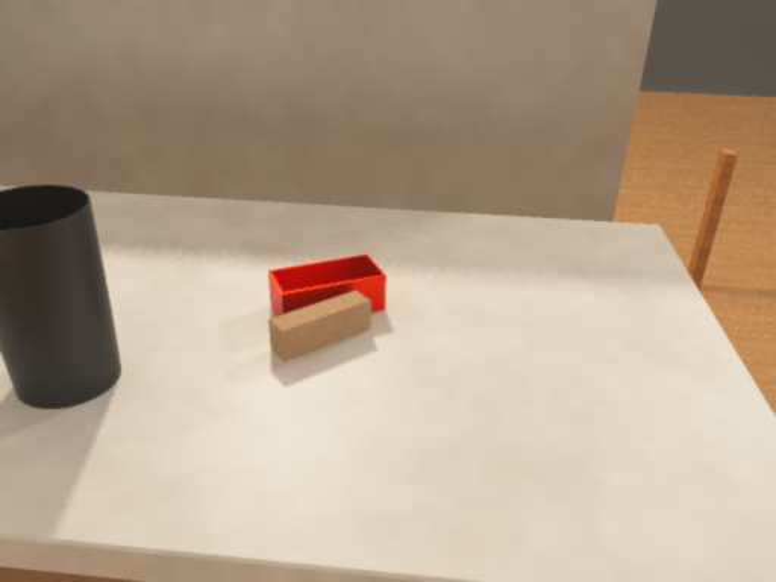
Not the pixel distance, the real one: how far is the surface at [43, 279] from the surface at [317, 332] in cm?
21

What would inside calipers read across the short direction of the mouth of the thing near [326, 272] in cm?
4

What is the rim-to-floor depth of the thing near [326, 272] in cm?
4

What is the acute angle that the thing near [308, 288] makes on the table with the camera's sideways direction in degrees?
23

